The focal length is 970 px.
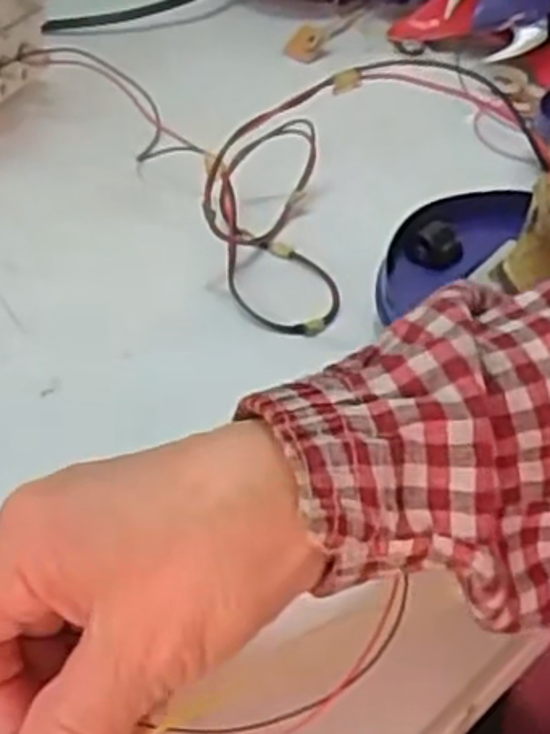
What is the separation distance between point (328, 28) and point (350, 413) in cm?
45.8

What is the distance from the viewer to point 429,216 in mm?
430

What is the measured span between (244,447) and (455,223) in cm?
22.9

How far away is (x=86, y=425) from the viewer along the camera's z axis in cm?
37.1

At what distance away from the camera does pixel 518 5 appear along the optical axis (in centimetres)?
58.8

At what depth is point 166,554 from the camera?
0.23 meters

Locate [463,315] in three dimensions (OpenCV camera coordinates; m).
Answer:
(0.047, -0.013, 0.254)

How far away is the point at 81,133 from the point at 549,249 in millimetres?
272

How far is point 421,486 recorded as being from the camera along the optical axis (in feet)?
0.78

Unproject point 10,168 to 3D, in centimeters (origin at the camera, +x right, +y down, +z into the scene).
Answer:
(-13.9, -10.4, 50.2)

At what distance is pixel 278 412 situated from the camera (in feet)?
0.77

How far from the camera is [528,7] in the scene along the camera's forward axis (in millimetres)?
588

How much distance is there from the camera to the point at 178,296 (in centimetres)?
43.2

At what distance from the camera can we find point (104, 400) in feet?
1.25

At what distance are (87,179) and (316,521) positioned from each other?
1.054ft

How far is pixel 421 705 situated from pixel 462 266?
19.8cm

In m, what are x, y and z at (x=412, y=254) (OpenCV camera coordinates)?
(0.057, -0.048, 0.426)
